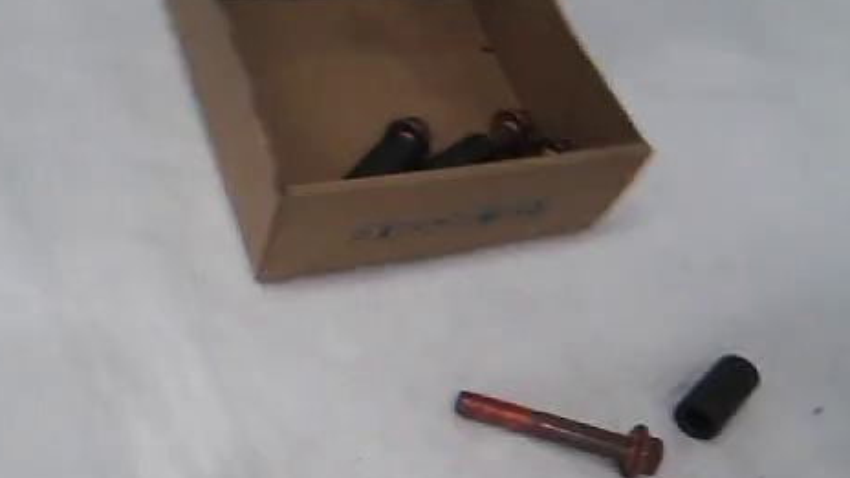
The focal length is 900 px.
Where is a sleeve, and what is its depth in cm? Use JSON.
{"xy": [717, 396], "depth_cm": 33.2}
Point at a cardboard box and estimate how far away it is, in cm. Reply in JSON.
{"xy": [402, 218], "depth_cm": 32.4}
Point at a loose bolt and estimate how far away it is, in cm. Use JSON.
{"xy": [557, 433], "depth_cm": 31.5}
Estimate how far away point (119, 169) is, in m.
0.34
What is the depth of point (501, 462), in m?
0.32
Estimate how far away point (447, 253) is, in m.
0.35
